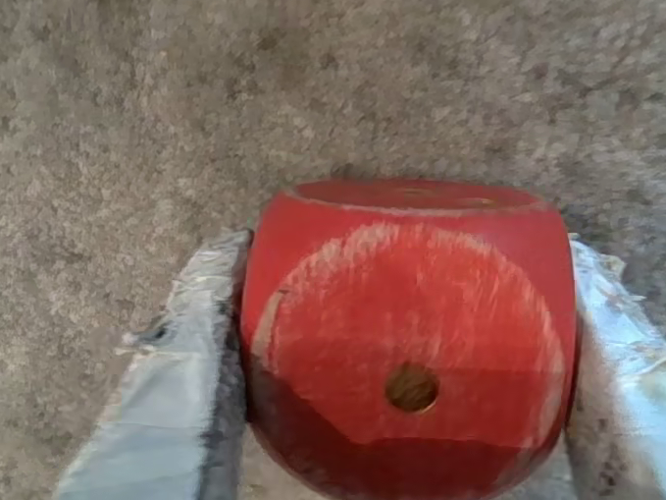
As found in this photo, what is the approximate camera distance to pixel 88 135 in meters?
0.15

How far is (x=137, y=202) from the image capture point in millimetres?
154

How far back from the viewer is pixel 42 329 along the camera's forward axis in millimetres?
166

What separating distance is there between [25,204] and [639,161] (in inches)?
5.68

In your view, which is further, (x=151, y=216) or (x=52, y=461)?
(x=52, y=461)

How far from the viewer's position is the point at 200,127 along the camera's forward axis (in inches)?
5.83

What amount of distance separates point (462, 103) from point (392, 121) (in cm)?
1.5

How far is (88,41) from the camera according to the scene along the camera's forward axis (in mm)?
147

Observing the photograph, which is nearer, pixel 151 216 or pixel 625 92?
pixel 625 92

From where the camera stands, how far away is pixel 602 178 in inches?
5.44

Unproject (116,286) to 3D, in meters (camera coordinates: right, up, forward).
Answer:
(-0.055, -0.009, 0.160)

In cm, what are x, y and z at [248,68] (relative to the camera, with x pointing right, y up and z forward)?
(-1.9, 4.0, 14.4)

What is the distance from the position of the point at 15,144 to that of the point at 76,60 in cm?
2.6

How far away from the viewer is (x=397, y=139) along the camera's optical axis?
5.61 inches

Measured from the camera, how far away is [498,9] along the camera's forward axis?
0.13 metres

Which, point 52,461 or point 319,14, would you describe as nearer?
point 319,14

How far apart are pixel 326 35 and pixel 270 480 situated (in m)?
0.11
